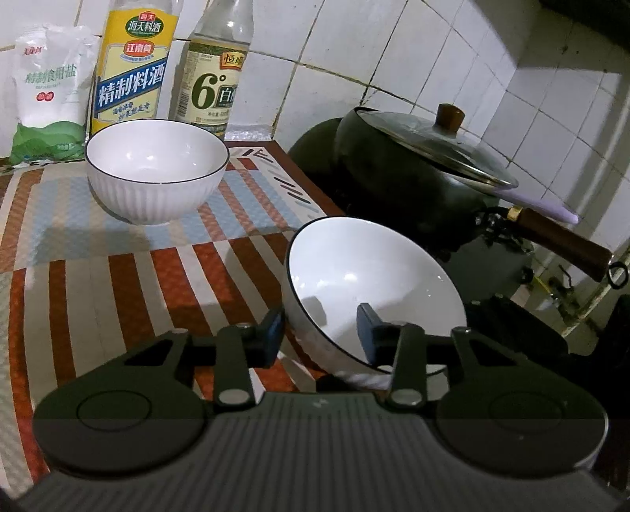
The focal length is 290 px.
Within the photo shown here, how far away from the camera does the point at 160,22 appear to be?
18.4cm

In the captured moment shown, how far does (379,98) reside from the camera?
19.31 inches

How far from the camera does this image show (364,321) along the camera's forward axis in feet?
0.42

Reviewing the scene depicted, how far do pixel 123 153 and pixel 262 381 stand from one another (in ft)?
0.71

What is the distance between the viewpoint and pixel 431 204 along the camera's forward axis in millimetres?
311

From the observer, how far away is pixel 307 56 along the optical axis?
36.2cm

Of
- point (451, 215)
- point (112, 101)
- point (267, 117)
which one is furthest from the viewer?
point (267, 117)

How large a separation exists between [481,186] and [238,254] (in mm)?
265

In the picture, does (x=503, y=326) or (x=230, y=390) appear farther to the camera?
(x=503, y=326)

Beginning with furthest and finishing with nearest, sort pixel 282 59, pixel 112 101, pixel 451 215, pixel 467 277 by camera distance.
pixel 467 277 → pixel 282 59 → pixel 451 215 → pixel 112 101

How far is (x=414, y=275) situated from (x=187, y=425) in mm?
188

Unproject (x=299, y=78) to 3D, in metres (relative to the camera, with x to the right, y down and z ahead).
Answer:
(-0.027, -0.241, 0.382)

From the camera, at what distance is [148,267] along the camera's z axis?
0.18m

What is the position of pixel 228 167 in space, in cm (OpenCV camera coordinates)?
(-10.5, -8.9, 32.5)

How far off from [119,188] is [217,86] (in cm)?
16.8

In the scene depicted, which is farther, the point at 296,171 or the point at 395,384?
the point at 296,171

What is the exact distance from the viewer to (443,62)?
50.3cm

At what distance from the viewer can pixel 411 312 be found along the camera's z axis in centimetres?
19.8

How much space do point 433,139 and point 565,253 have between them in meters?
0.20

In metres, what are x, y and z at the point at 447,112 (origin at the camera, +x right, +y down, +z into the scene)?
(0.174, -0.177, 0.341)

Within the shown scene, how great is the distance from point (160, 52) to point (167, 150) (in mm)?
102

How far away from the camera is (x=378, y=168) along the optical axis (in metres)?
0.32
